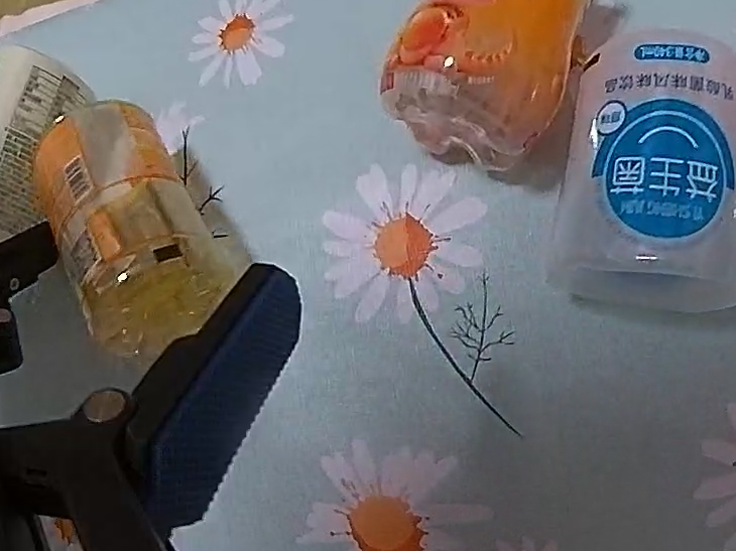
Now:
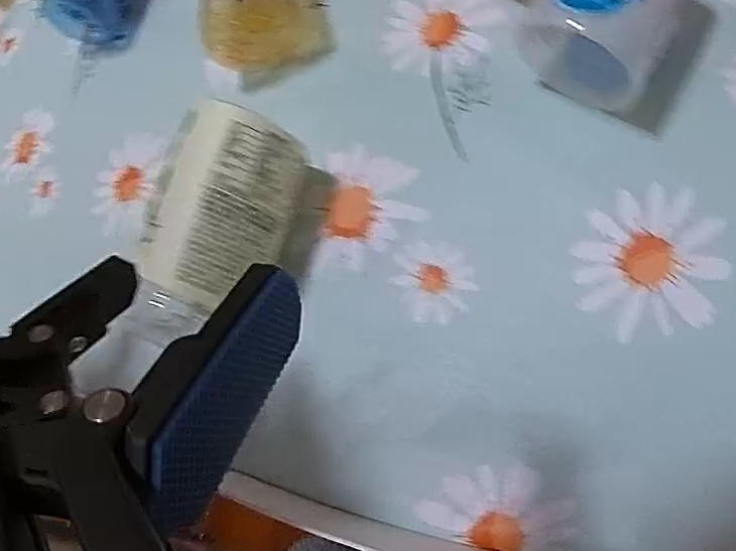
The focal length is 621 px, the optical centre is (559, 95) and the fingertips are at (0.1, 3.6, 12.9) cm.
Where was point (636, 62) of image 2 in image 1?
[729, 269]
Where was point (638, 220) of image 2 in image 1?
out of view
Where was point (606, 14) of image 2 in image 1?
[700, 233]
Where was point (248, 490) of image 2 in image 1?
out of view
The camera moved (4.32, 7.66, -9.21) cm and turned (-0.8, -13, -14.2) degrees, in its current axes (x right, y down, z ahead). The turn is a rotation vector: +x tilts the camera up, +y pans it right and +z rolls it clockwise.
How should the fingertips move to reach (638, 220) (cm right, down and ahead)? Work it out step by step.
Same point in image 1: out of view, so can't triangulate
Depth ≈ 25.7 cm
Right of the camera = (x - centre x) · depth / focal length = (638 - 559) · 25.7 / 621 = 3.3 cm
Down from the camera = (y - centre y) · depth / focal length = (220 - 95) · 25.7 / 621 = 5.2 cm
From the fingertips = (right, down, depth) - fingertips = (3.3, 5.2, 25.7) - (0.1, 3.6, 12.9) = (3.2, 1.6, 12.8) cm
Is that point where the fingertips would close? no
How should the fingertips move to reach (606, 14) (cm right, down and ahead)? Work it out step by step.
Same point in image 1: (700, 233)
Lens distortion: small
With the camera's turn undone = (700, 233) rotated by (0.8, 13, 14.2) degrees = (815, 285)
Disparity in y = 285 - 14 = 271 px
Pixels from centre = 285 - 95 = 190 px
Depth = (focal length · move down - pixels from centre · move ahead) / disparity = (621 · 7.66 - 190 · (-9.21)) / 271 = (4756.86 - (-1749.9)) / 271 = 6506.76 / 271 = 24.0 cm
Right of the camera = (x - centre x) · depth / focal length = (606 - 559) · 24.0 / 621 = 1.8 cm
Down from the camera = (y - centre y) · depth / focal length = (14 - 95) · 24.0 / 621 = -3.1 cm
From the fingertips = (right, down, depth) - fingertips = (1.8, -3.1, 24.0) - (0.1, 3.6, 12.9) = (1.7, -6.7, 11.1) cm
Is that point where the fingertips would close? no
